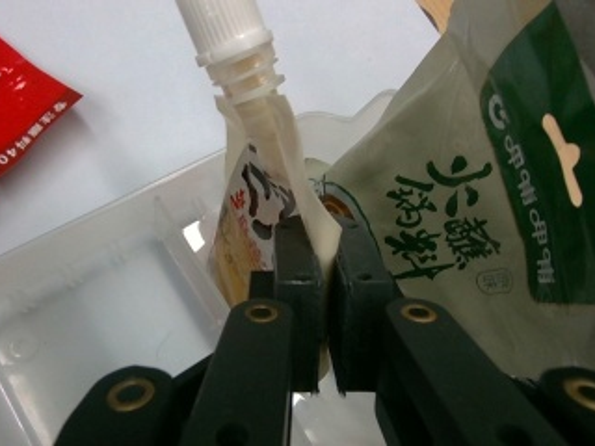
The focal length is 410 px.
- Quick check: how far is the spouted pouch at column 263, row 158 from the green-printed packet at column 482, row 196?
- Around 92 mm
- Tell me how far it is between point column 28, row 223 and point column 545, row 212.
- Around 236 mm
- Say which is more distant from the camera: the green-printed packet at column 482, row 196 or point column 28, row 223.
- Point column 28, row 223
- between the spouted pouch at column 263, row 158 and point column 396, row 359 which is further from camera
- The spouted pouch at column 263, row 158
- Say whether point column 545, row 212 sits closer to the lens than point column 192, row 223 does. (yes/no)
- Yes
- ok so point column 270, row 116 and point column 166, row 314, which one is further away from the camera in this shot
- Point column 166, row 314
